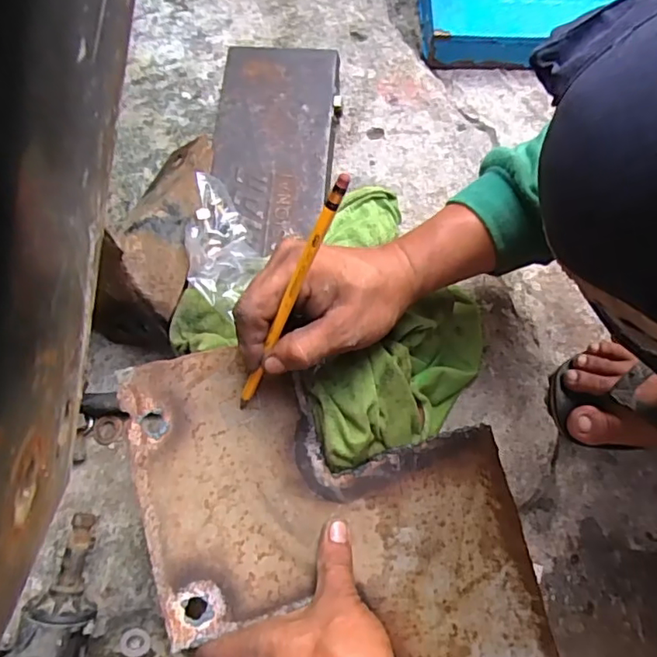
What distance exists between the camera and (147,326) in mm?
454

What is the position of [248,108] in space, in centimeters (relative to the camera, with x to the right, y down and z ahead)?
(-7.5, -20.9, 52.4)

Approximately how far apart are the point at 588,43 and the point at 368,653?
0.323 metres

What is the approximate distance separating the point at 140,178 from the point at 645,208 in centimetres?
48.9

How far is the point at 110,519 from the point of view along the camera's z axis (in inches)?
17.79

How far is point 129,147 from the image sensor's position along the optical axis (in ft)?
1.887

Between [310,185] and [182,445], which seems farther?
[310,185]

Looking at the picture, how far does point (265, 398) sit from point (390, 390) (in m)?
0.091

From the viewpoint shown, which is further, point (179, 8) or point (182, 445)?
point (179, 8)

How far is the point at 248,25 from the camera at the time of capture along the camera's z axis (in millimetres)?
641

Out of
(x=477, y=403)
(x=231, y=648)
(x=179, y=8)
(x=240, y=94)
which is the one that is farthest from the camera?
(x=179, y=8)

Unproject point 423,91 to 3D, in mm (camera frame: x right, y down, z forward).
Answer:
(101, -252, 588)

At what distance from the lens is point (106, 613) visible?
17.01 inches

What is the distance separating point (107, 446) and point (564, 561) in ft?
1.315

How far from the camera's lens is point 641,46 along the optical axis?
197 mm

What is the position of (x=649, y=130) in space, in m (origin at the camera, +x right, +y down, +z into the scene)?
(0.105, -0.065, 0.181)

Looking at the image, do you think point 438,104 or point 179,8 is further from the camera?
point 179,8

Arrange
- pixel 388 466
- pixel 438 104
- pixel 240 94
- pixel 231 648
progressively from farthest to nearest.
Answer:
pixel 438 104
pixel 240 94
pixel 388 466
pixel 231 648

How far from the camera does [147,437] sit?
38.5 cm

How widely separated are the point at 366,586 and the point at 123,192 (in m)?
0.430

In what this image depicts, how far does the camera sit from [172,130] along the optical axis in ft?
1.915

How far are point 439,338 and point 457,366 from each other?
0.092 feet

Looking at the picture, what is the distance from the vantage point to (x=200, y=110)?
59.4 cm
